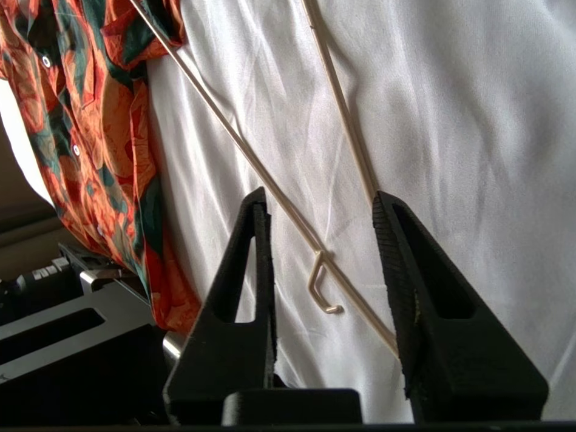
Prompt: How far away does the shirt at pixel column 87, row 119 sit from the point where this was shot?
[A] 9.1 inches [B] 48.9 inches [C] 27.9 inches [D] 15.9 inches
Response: [D]

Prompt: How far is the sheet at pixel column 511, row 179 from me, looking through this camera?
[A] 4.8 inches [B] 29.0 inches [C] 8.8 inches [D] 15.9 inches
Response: [A]

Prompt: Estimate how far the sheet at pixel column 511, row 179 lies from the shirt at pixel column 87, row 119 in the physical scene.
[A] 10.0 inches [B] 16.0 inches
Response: [B]

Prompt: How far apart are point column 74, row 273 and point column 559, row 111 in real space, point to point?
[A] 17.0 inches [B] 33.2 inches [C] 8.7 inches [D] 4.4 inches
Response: [B]

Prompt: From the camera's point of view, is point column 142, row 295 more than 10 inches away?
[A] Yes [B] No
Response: [A]

